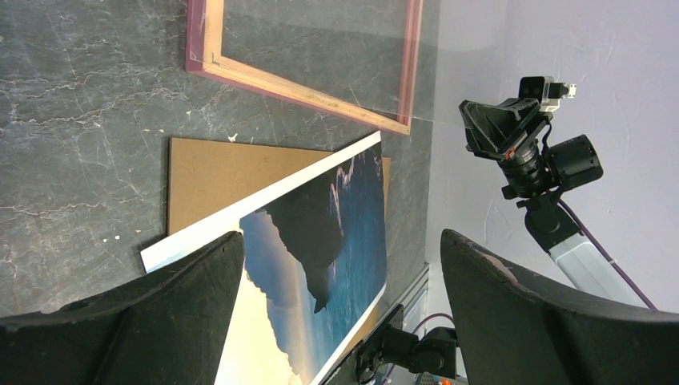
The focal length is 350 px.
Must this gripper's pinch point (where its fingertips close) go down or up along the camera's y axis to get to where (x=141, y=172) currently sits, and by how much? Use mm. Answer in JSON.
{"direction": "up", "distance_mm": 33}

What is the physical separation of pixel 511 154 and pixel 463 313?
0.401 metres

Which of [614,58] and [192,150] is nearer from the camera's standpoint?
[192,150]

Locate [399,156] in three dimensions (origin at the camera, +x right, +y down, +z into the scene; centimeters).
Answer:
(10.3, -6.9, 65.0)

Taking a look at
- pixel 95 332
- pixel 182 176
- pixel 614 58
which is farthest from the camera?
pixel 614 58

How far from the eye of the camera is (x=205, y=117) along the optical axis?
0.889 ft

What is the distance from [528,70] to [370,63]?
425mm

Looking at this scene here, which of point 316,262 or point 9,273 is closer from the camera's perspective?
point 9,273

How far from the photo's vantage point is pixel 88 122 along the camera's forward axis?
7.95 inches

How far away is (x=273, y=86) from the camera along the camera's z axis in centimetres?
30.6

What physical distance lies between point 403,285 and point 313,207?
428 millimetres

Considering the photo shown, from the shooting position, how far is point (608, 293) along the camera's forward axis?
47.5cm

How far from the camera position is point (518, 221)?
2.597 ft

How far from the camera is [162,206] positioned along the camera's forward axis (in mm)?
250

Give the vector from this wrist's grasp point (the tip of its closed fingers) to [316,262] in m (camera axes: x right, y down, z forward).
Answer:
(-0.033, 0.067, 0.282)

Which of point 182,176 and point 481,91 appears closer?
point 182,176

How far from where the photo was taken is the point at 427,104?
75.5cm

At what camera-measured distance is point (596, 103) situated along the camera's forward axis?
67.9 cm

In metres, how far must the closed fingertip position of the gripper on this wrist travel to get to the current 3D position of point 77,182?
0.165

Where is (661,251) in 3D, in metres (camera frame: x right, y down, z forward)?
(0.618, 0.112, 0.669)

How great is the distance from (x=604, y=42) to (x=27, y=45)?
33.28 inches

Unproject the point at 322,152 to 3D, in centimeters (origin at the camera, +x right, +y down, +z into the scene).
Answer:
(-2.7, -4.9, 41.2)

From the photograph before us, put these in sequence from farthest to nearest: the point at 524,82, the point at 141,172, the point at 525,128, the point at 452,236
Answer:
the point at 524,82 > the point at 525,128 > the point at 141,172 > the point at 452,236

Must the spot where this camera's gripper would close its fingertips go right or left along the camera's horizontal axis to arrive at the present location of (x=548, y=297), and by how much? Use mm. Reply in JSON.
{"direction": "right", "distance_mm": 48}

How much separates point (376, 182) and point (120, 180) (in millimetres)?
388

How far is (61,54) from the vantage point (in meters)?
0.187

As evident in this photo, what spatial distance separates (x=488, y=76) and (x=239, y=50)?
641 millimetres
